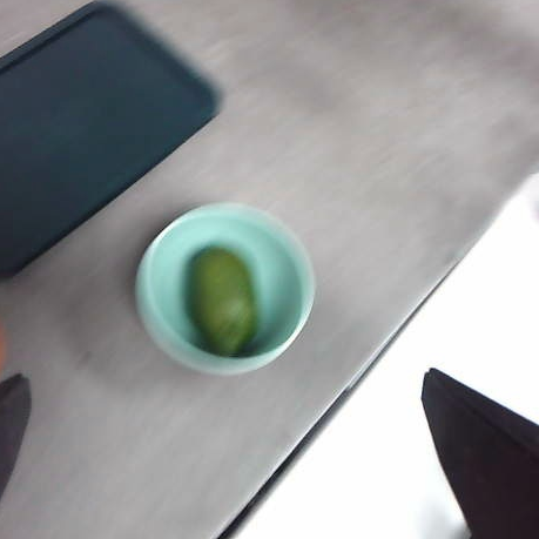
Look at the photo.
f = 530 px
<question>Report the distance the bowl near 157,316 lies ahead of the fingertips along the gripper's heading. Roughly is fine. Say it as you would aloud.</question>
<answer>Twenty-three centimetres.</answer>
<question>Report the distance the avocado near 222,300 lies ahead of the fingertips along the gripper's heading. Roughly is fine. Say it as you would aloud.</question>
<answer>Twenty-four centimetres.</answer>
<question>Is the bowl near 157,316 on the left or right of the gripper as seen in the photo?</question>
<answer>Left.</answer>
